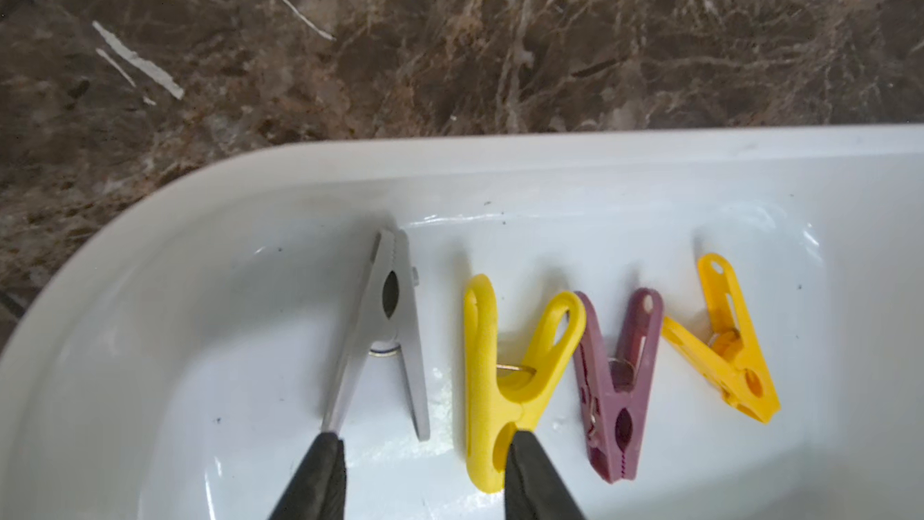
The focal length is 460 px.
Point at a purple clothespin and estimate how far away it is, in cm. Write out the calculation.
Pixel: (611, 377)
Opposite edges: (578, 385), (649, 385)
Apparent size = 649 - 578 = 71 px
True size ~ 2.1 cm
Depth = focal length * true size / apparent size = 460 * 2.1 / 71 = 13.6 cm
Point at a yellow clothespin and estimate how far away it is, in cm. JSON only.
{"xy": [730, 363], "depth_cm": 15.1}
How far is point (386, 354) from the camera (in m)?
0.134
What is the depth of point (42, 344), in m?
0.060
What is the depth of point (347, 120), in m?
0.134
